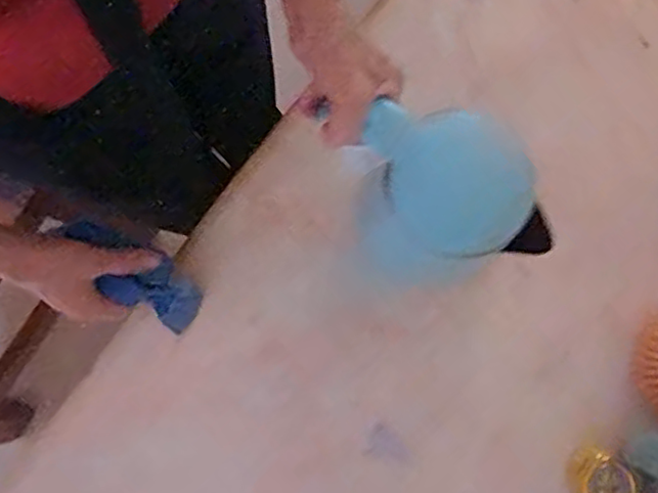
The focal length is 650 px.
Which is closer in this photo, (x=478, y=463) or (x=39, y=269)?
(x=39, y=269)

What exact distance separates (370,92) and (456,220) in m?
0.108

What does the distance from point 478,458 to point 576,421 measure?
101 millimetres

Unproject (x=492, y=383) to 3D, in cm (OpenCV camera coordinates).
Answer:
(16.2, 13.4, 63.1)

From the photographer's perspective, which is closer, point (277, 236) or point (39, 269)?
point (39, 269)

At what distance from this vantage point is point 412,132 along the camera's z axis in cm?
45.4

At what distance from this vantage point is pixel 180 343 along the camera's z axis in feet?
2.187

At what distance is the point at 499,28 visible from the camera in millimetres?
696

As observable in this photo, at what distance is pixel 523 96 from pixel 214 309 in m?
0.399

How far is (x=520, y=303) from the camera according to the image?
0.648m

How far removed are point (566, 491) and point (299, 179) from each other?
39.9cm

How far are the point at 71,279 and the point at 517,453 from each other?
0.425 metres

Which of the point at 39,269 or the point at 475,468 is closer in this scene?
the point at 39,269

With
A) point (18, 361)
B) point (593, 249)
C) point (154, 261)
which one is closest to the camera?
point (154, 261)

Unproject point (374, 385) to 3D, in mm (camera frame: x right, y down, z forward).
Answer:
(47, 137, 651)

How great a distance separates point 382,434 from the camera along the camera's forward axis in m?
0.641

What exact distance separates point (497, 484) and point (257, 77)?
479 millimetres

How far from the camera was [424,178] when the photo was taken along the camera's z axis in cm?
45.3

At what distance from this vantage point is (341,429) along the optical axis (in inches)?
25.52

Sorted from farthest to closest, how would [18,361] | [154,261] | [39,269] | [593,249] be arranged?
[18,361]
[593,249]
[154,261]
[39,269]

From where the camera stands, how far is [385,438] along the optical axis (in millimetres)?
640

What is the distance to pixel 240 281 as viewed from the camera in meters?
0.675

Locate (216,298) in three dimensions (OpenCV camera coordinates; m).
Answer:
(-0.110, 0.051, 0.674)
